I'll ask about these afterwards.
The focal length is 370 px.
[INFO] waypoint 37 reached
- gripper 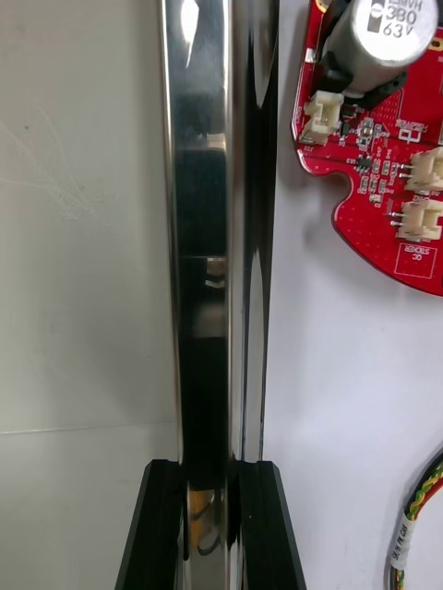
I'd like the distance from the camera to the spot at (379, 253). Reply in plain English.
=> It's about 88mm away.
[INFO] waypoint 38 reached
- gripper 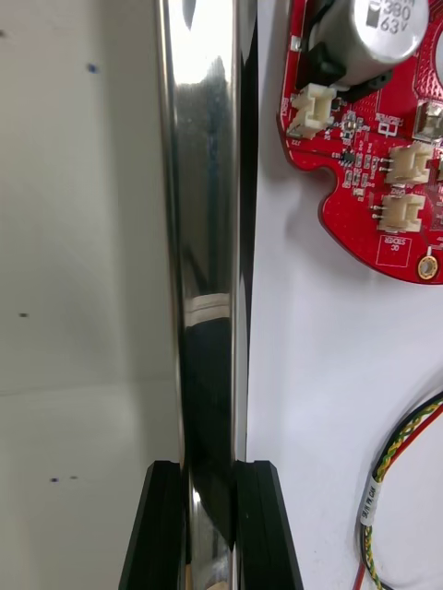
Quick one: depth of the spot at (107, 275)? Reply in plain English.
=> Approximately 98mm.
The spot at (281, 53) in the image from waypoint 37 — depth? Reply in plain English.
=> Somewhere near 83mm.
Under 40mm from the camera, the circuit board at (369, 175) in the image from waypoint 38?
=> No.
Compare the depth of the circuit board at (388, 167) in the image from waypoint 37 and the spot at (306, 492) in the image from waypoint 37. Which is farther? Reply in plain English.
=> Farther: the spot at (306, 492) in the image from waypoint 37
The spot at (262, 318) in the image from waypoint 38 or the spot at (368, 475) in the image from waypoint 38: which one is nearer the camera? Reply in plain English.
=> The spot at (262, 318) in the image from waypoint 38, I think.
